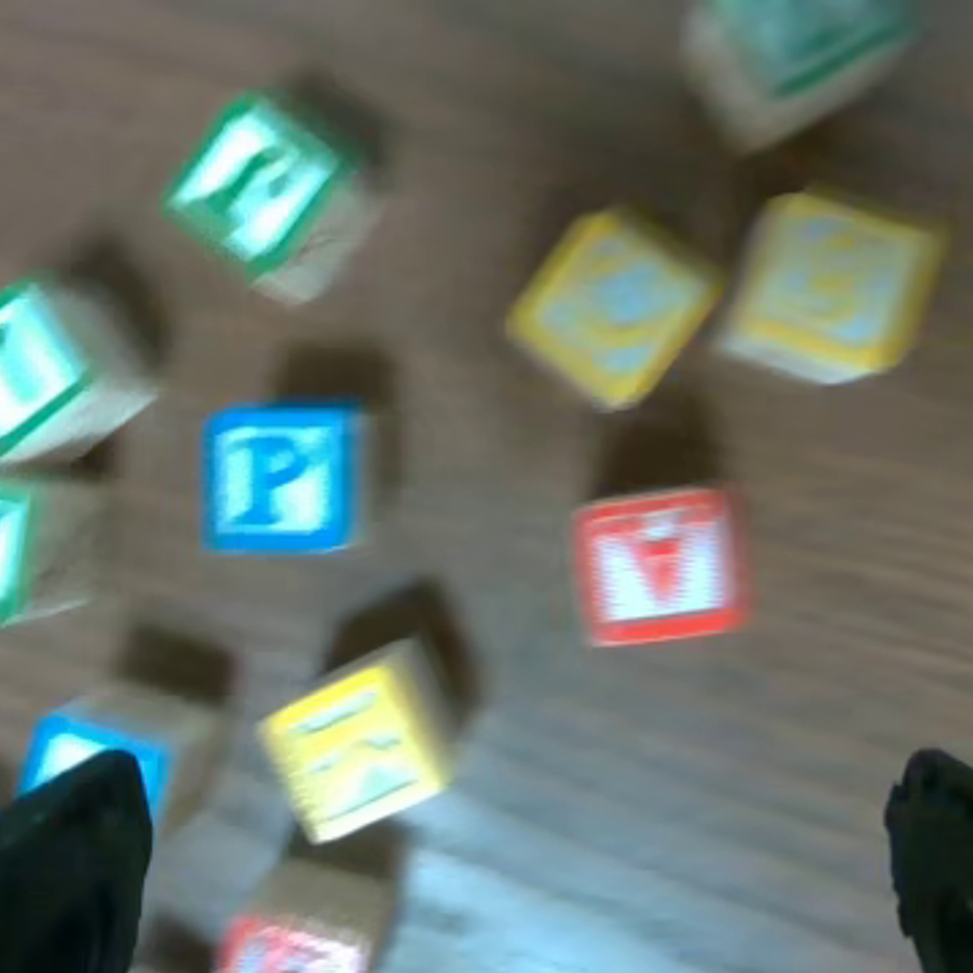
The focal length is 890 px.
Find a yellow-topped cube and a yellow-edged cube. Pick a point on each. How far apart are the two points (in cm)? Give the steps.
Yellow-topped cube: pixel (618, 300), depth ≈ 18.1 cm
Yellow-edged cube: pixel (362, 737), depth ≈ 18.8 cm
Difference in the image plane ≈ 10.6 cm
Depth difference = 18.8 - 18.1 = 0.7 cm
Straight-line distance = √(difference in the image plane² + depth difference²) = √(10.6² + 0.7²) = 10.6 cm
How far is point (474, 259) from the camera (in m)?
0.214
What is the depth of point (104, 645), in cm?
22.4
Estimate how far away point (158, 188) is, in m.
0.220
